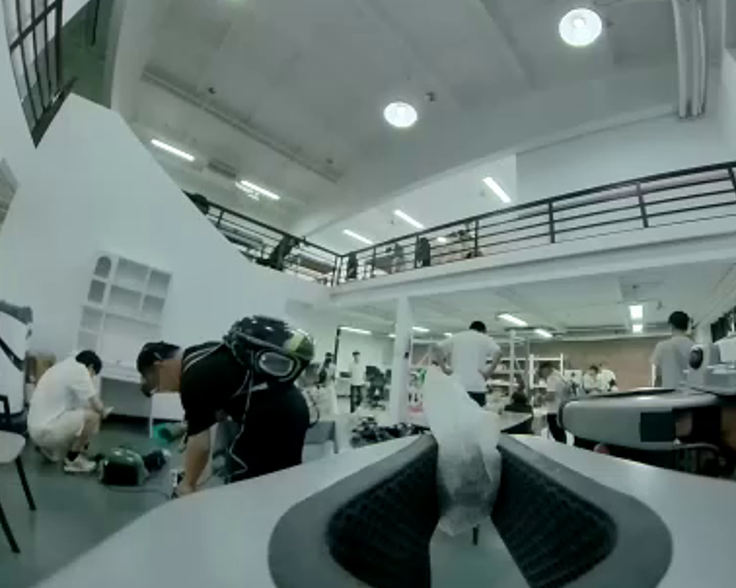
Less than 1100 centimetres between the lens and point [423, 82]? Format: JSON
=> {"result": true}
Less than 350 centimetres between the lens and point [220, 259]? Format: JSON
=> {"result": false}
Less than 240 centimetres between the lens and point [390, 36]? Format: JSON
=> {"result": false}
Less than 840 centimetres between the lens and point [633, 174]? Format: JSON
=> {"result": true}
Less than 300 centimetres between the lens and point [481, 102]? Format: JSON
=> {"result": false}
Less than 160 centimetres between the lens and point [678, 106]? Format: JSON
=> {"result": false}
